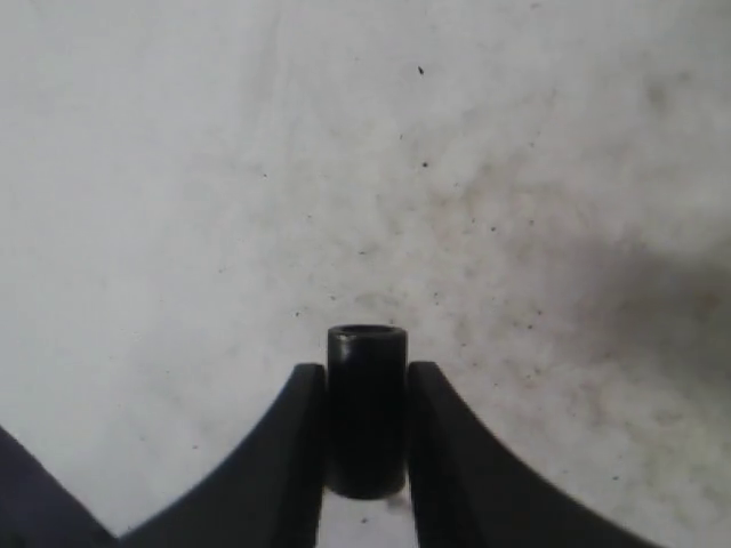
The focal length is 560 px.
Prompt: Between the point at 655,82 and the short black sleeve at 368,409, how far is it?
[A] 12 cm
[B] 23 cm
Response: A

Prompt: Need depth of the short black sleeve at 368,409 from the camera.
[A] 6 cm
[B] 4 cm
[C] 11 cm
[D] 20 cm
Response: C

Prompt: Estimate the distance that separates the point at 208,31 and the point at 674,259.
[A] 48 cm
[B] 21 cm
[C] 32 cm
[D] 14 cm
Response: B

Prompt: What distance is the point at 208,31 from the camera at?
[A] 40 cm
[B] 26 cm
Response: B

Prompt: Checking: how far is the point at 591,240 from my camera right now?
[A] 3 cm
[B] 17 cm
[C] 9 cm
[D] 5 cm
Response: B

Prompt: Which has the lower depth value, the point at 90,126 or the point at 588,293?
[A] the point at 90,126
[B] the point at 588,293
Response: B

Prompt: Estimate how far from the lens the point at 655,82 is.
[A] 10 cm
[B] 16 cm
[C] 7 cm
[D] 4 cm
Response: B

